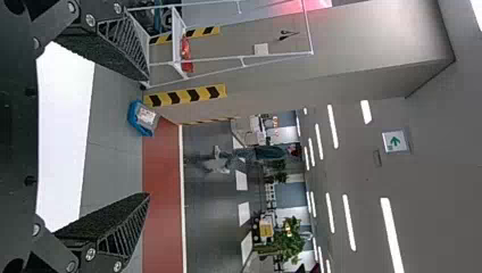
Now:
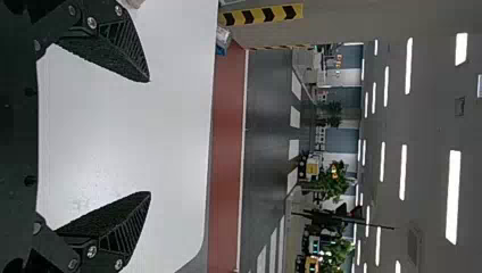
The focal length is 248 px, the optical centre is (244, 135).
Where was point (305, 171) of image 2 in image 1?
[259, 234]
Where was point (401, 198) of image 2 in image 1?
[353, 249]
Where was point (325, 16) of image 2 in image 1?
[247, 94]
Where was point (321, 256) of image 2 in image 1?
out of view
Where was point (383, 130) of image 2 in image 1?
[325, 180]
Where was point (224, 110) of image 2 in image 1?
[157, 191]
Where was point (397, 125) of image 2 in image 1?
[335, 176]
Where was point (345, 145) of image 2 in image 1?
[295, 198]
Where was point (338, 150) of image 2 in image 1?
[289, 205]
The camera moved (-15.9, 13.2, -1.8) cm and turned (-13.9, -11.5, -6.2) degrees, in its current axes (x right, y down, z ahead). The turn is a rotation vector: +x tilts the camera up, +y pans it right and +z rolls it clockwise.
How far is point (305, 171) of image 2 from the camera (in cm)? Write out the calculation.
Match in image 1: (259, 234)
Lens distortion: small
Without the rotation = (259, 234) rotated by (13.9, 11.5, 6.2) degrees = (300, 175)
Parallax in x = 300 - 305 = -5 px, too small to triangulate
Depth by eye ≈ 866.7 cm
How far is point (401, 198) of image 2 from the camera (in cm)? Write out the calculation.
Match in image 1: (353, 249)
Lens distortion: small
Without the rotation = (353, 249) rotated by (13.9, 11.5, 6.2) degrees = (395, 204)
Parallax in x = 395 - 401 = -6 px, too small to triangulate
Depth by eye ≈ 546.5 cm
